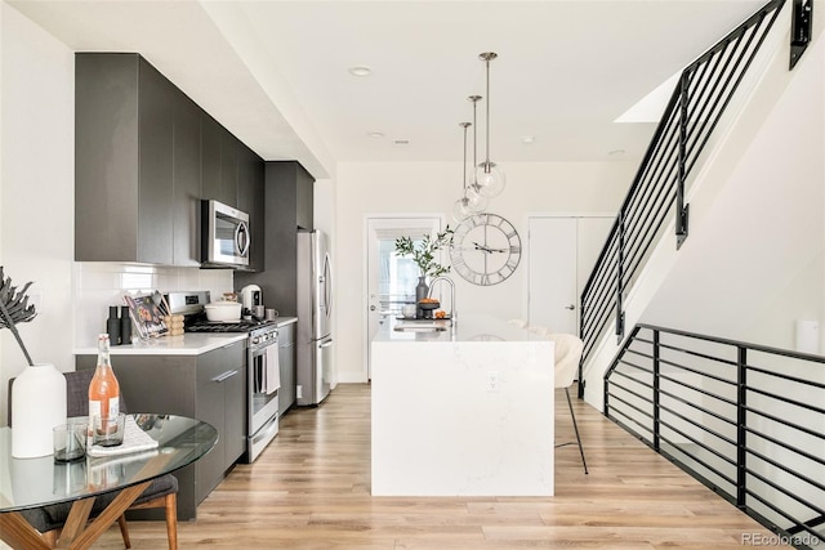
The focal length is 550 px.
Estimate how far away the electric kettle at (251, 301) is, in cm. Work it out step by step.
Endpoints: (252, 284), (252, 315)
Real size ≈ 27.7 cm
Size in the image = 315 − 284 = 31 px
Depth = focal length × real size / size in the image = 550 × 27.7 / 31 = 491.5 cm
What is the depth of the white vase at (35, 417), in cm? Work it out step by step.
Endpoints: (38, 364), (38, 457)
Real size ≈ 27.1 cm
Size in the image = 457 − 364 = 93 px
Depth = focal length × real size / size in the image = 550 × 27.1 / 93 = 160.3 cm
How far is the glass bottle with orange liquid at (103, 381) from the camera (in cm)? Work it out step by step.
Endpoints: (103, 334), (103, 439)
Real size ≈ 31.8 cm
Size in the image = 439 − 334 = 105 px
Depth = focal length × real size / size in the image = 550 × 31.8 / 105 = 166.6 cm
